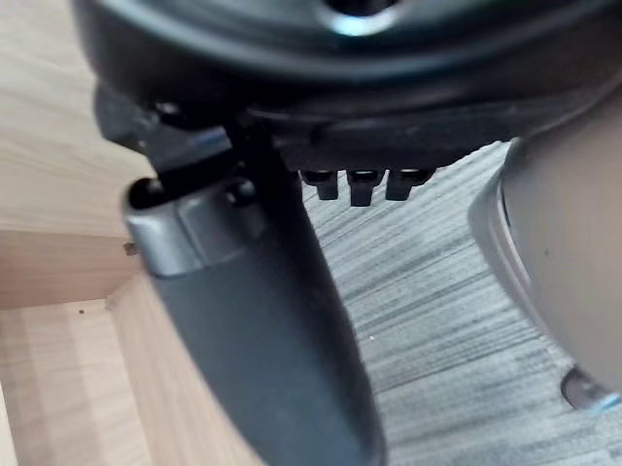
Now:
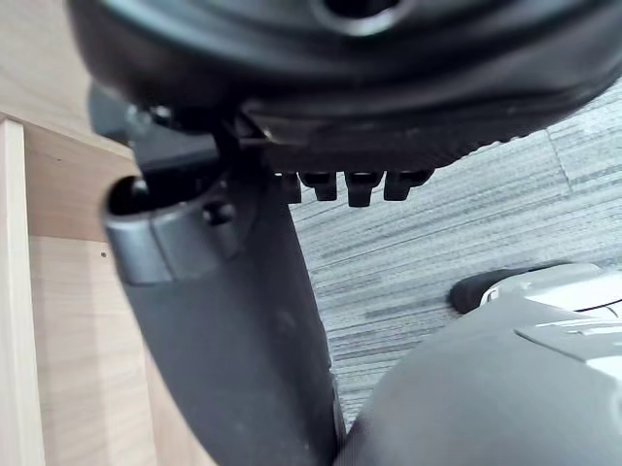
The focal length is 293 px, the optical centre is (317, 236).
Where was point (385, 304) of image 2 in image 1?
hidden
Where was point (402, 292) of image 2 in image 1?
hidden
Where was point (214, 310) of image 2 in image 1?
moved
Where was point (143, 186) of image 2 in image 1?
on the gripper
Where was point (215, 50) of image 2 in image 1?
on the gripper
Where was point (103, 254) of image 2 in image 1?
[80, 312]
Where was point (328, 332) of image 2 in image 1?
hidden
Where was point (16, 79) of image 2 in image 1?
out of view
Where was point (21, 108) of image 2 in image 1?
out of view
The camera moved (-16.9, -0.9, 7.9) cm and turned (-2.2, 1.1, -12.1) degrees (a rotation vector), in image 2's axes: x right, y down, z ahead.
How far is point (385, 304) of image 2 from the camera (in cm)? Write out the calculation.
Same point in image 1: hidden, so can't triangulate
Depth by eye ≈ 59.1 cm
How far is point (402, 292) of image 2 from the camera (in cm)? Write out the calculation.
Same point in image 1: hidden, so can't triangulate
Depth by eye ≈ 58.0 cm
